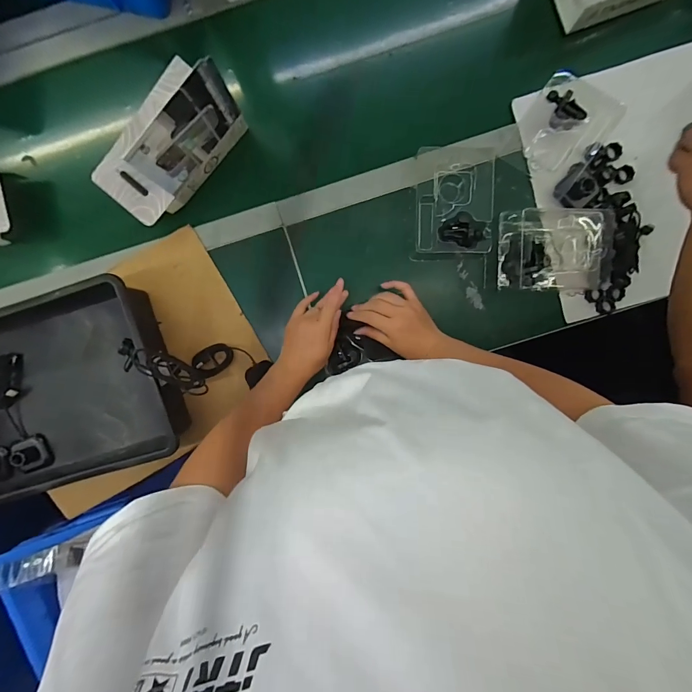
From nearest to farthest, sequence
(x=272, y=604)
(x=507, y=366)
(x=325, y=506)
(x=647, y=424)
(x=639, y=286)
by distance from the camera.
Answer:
(x=272, y=604)
(x=325, y=506)
(x=647, y=424)
(x=507, y=366)
(x=639, y=286)

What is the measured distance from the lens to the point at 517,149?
0.551 metres

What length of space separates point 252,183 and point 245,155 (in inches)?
1.76

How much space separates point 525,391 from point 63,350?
715mm

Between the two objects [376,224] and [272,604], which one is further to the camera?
[376,224]

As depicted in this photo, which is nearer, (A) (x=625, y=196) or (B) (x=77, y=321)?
(A) (x=625, y=196)

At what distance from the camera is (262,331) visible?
599 mm

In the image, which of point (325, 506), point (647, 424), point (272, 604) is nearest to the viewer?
point (272, 604)

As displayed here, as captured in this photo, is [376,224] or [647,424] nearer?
[647,424]

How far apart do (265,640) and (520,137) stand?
2.230 feet

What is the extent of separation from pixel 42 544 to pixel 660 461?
37.49 inches

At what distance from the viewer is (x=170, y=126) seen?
1.473 feet

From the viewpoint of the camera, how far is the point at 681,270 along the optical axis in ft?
1.578

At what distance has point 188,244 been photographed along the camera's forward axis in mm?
587

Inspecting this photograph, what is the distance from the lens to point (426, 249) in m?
0.556

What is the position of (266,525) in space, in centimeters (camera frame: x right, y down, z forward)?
(-4.5, 10.3, 20.5)

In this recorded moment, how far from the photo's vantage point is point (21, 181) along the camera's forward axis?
1.966ft

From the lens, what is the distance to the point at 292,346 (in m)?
0.530

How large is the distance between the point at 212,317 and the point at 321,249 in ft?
0.711

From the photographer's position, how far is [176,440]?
0.531m

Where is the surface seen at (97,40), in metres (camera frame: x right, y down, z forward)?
(-0.401, -0.493, 0.577)

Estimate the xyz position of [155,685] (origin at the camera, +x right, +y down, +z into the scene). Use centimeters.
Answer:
(-9.3, 16.5, 17.4)

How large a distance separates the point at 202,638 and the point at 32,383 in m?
0.647
